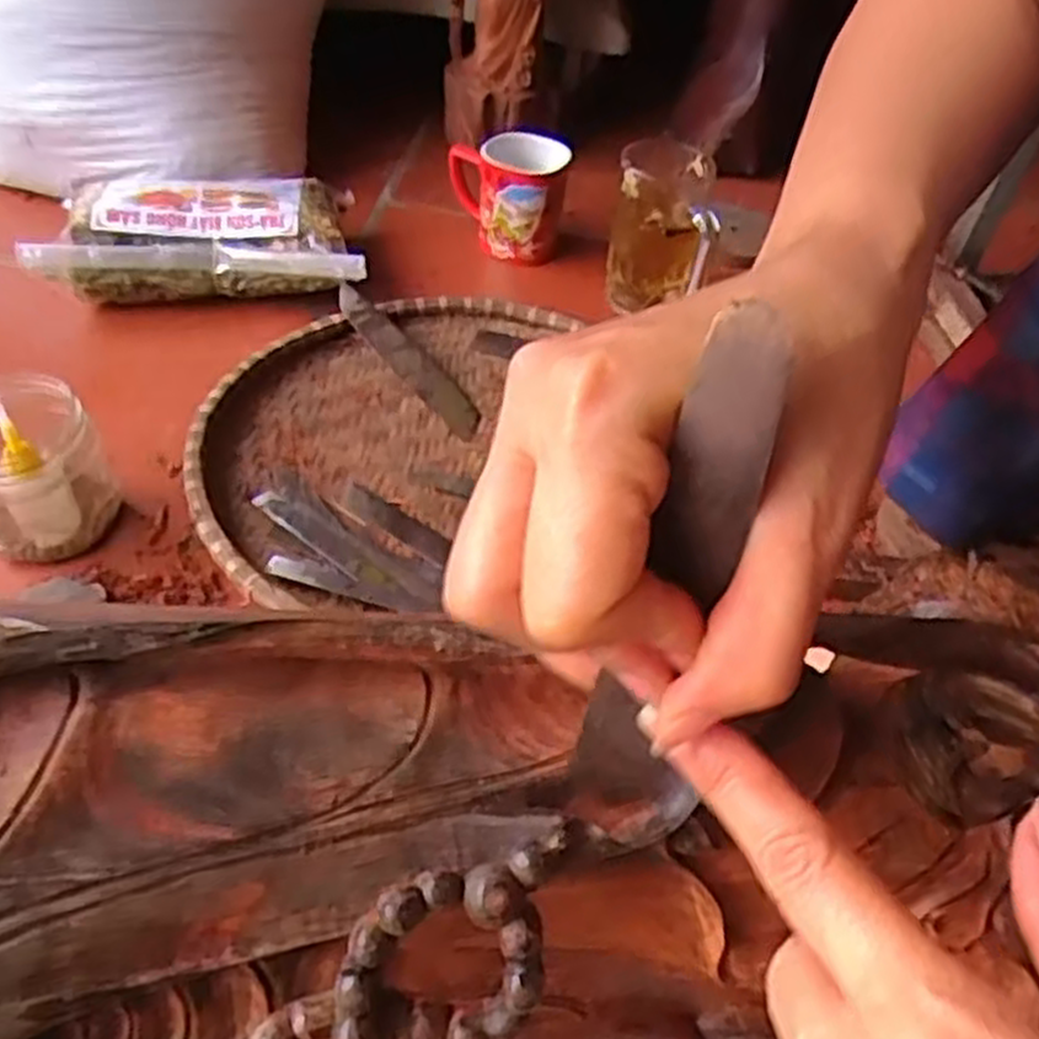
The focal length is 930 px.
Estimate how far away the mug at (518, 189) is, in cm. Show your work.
Endpoints: (511, 130), (511, 262)
True span ≈ 11.6 cm
Apparent span = 262 − 130 = 132 px
Distance = focal length × true span / apparent span = 930 × 11.6 / 132 = 81.7 cm
